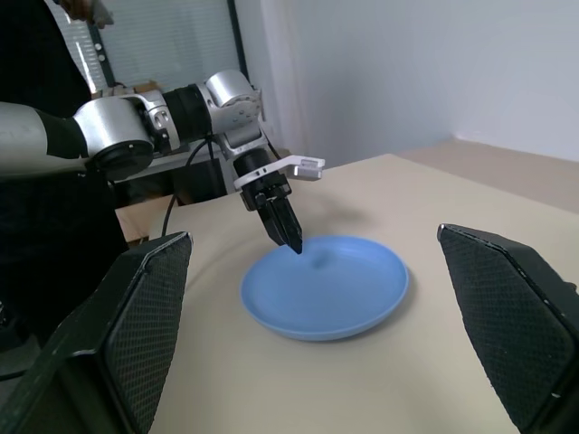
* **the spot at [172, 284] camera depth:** 8.4 centimetres
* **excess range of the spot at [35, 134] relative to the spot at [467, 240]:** 23.5 centimetres
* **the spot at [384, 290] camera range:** 37.8 centimetres
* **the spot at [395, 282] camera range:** 38.1 centimetres
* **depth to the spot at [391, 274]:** 39.6 centimetres
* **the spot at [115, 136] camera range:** 36.4 centimetres
